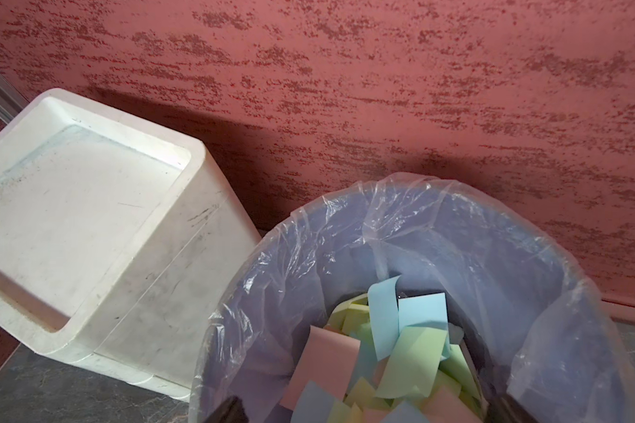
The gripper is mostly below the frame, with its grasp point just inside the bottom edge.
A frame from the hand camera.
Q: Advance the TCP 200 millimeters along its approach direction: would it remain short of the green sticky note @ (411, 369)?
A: no
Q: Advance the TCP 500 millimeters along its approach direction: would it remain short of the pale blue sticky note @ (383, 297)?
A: no
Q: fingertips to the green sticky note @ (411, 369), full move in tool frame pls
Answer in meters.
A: right by 0.044 meters / down by 0.150 meters / forward by 0.152 meters
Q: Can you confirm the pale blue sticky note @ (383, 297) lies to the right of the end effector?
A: yes
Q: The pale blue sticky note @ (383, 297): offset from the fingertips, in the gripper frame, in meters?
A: right by 0.018 meters / down by 0.110 meters / forward by 0.199 meters
